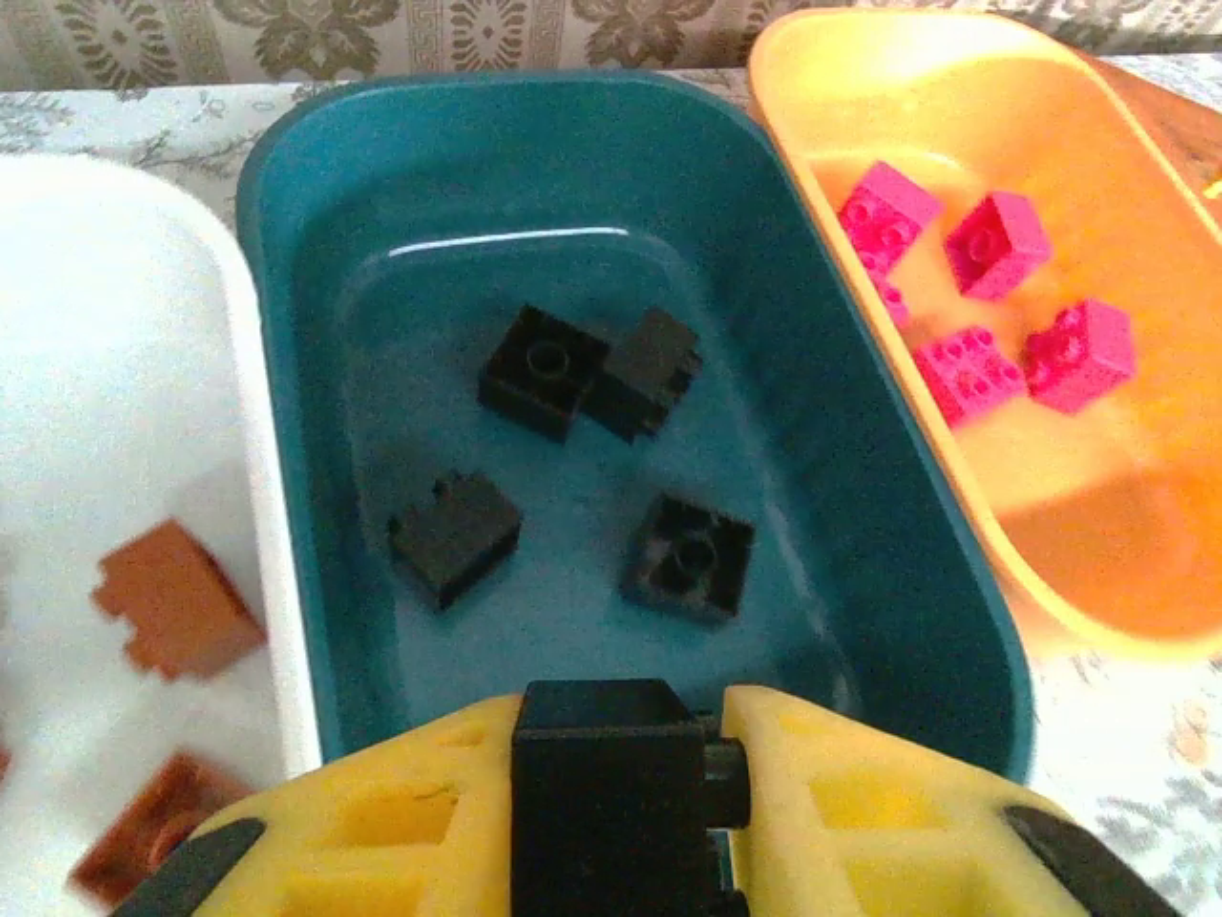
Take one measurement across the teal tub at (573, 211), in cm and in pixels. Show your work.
Physical span ≈ 16.2 cm
Edge pixels: (275, 426), (915, 426)
Span in pixels = 915 - 275 = 640 px
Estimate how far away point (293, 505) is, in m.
0.162
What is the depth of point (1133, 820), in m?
0.237
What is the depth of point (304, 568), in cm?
15.8
